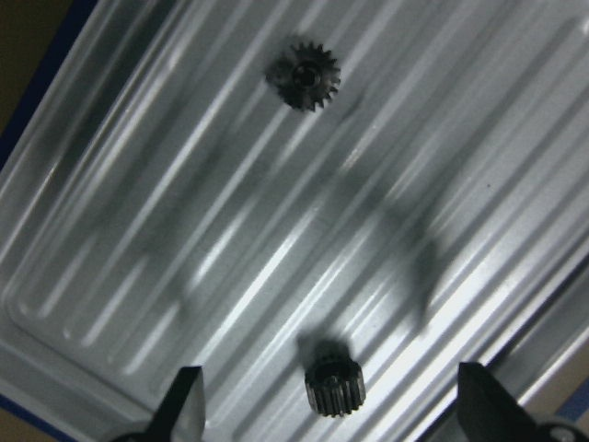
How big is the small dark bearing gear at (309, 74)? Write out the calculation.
Real span ~ 2.1 cm
Opposite edges: (283, 100), (331, 53)
Span in pixels = sqrt((331 - 283)**2 + (100 - 53)**2) = 67 px
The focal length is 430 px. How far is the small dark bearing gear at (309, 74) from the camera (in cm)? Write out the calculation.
Depth = focal length * real span / span in pixels = 430 * 2.1 / 67 = 13.5 cm
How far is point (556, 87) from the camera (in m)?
0.15
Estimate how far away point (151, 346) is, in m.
0.17
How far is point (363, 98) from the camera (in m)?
0.15
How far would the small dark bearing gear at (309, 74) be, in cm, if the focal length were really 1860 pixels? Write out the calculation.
Depth = focal length * real span / span in pixels = 1860 * 2.1 / 67 = 58.3 cm
